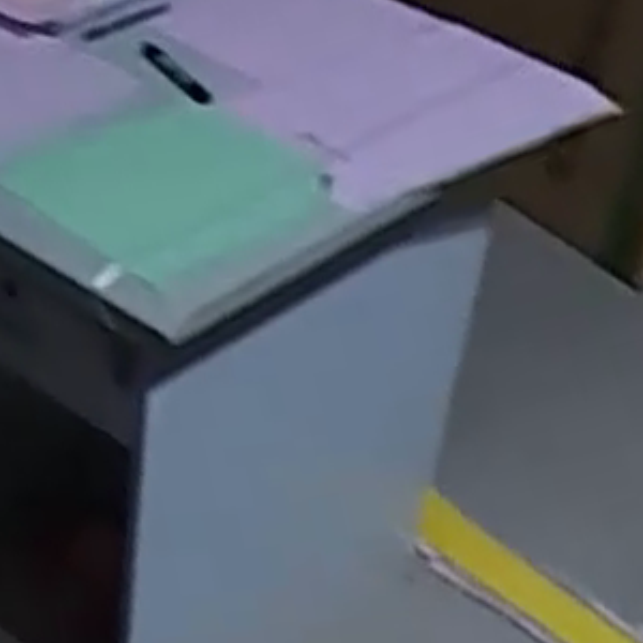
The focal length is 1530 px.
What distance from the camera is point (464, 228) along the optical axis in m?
1.698

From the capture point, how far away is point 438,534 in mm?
2045

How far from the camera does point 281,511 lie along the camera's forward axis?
1.689 meters

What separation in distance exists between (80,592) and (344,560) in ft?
1.001

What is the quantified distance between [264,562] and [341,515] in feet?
0.333

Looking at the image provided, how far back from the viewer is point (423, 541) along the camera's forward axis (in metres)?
2.011

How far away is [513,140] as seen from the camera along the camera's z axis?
1.574 metres

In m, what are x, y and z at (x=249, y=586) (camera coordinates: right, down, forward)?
(-0.080, 0.299, 1.712)

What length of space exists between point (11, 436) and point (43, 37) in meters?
0.412

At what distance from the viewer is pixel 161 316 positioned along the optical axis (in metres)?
1.298

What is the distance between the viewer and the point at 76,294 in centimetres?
132.4

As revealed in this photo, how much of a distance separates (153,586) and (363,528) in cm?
24.6

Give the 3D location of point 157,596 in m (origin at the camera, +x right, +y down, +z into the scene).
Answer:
(-0.185, 0.312, 1.708)

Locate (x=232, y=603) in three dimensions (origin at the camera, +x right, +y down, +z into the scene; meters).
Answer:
(-0.100, 0.320, 1.715)

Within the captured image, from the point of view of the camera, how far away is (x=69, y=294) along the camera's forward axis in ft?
4.361

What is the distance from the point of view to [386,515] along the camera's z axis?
5.637ft
